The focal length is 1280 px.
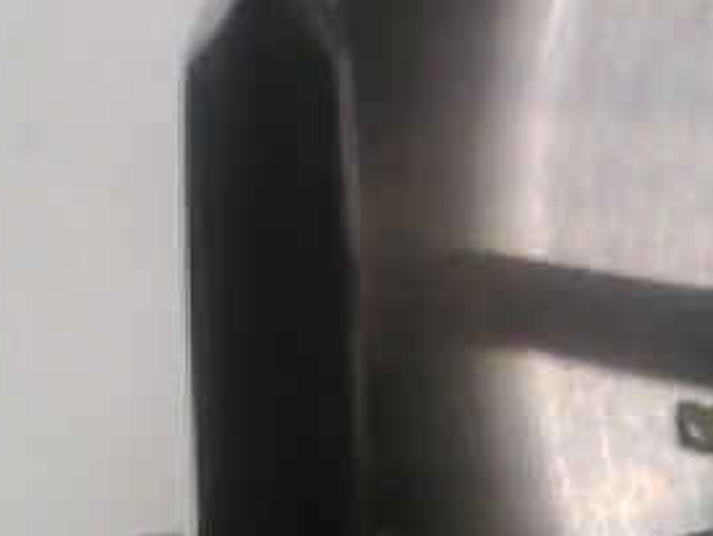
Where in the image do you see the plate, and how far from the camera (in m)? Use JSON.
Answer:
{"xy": [675, 61], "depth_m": 0.139}

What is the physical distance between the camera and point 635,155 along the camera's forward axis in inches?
5.64

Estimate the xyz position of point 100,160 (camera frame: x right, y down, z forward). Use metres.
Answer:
(-0.047, -0.020, 0.234)

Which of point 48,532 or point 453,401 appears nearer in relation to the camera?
point 453,401

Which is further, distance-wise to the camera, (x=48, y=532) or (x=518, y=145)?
(x=48, y=532)

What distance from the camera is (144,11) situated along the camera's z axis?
0.220 metres

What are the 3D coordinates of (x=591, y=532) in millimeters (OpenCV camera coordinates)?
(27, 31, 152)

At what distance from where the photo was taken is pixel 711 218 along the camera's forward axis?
0.453 feet

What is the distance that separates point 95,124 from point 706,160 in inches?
5.10

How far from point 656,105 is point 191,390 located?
0.341 feet

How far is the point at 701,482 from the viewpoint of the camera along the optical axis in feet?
0.464

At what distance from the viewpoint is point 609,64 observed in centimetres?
14.5

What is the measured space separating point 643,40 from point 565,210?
0.021 metres

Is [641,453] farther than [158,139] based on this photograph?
No

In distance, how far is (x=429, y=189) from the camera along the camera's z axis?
165 millimetres

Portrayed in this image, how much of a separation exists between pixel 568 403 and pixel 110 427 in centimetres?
11.2

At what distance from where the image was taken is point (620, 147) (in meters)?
0.145

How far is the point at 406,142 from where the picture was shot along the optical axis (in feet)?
0.547
